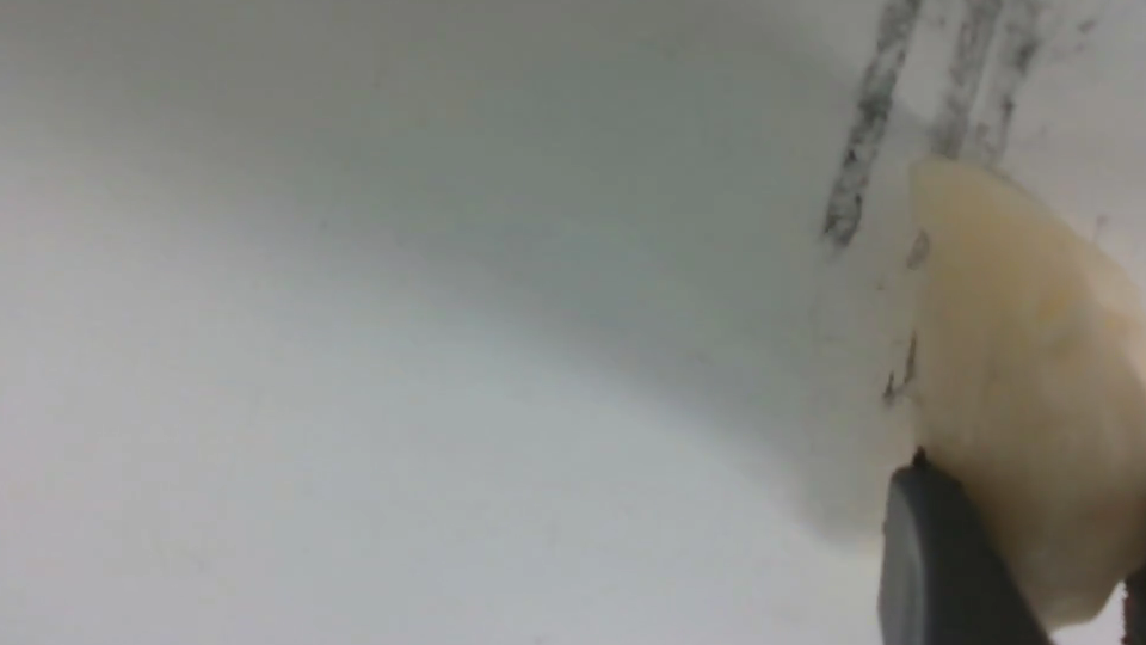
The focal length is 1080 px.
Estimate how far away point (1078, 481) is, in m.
0.106
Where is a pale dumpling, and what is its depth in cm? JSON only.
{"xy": [1047, 400], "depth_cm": 10.6}
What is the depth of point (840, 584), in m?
0.123
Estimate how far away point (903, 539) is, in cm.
10.2
